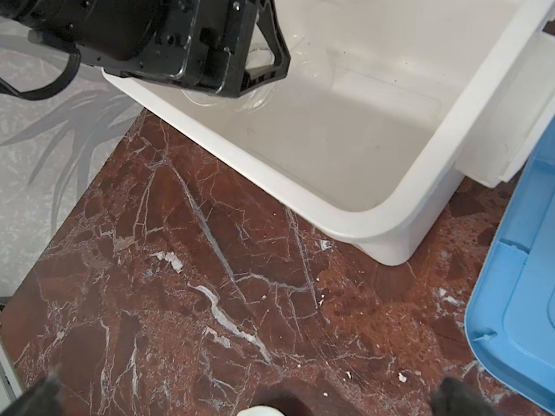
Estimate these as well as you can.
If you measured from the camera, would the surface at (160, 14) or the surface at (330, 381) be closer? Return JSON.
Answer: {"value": "surface at (160, 14)"}
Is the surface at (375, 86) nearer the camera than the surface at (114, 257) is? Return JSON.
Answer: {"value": true}
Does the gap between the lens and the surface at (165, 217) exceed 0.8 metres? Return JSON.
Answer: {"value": false}
